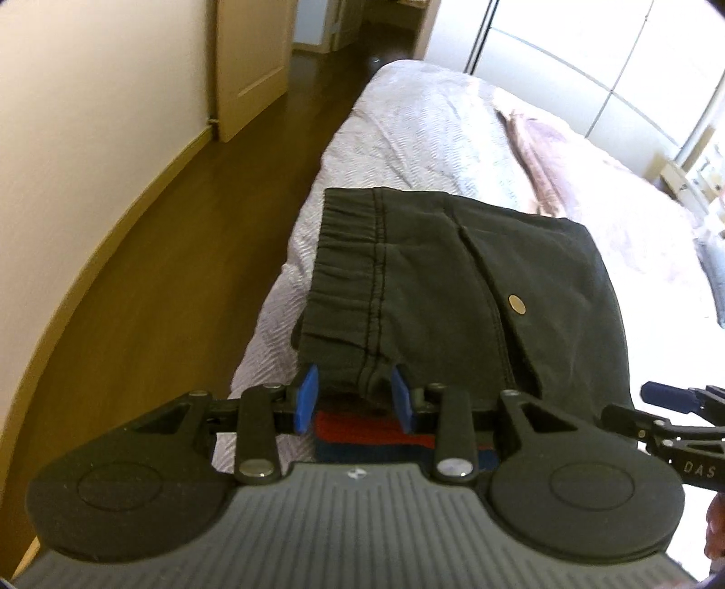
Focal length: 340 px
1. Depth of pixel (281,141) from the viewer in millimeters?
1410 millimetres
2. Report the depth value at pixel (437,278). (in millimeters)
204 millimetres
3. what depth is pixel (563,177) at
(in millimeters)
557 millimetres
4. What is the Euclidean distance between pixel (582,86) and pixel (281,141) in millimeters?
1715 millimetres
5. How far does pixel (331,198) sit from pixel (598,63) in millimeters?
2085 millimetres
